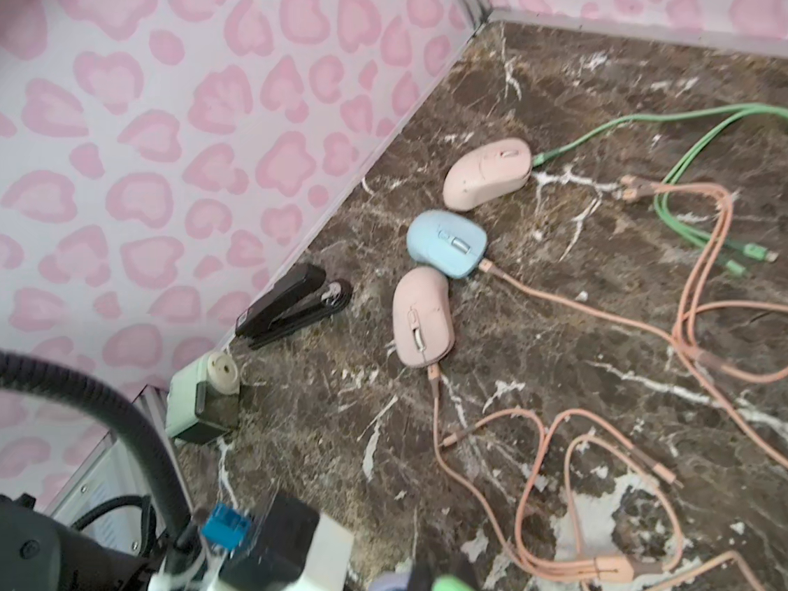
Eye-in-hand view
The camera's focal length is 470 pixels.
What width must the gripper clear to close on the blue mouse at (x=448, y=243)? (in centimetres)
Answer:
5.7 centimetres
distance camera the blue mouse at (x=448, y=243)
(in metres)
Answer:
0.491 metres
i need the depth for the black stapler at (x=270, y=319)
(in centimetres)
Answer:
56.9 centimetres
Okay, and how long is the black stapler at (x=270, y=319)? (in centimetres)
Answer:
13.1 centimetres
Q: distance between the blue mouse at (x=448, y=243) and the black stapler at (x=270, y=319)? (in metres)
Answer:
0.241 metres
